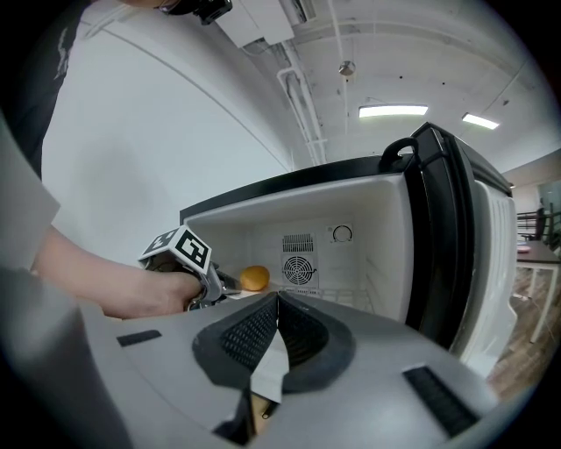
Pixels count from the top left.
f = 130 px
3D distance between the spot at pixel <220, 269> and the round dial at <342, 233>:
31 cm
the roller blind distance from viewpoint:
Not in the image
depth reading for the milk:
Milk not visible
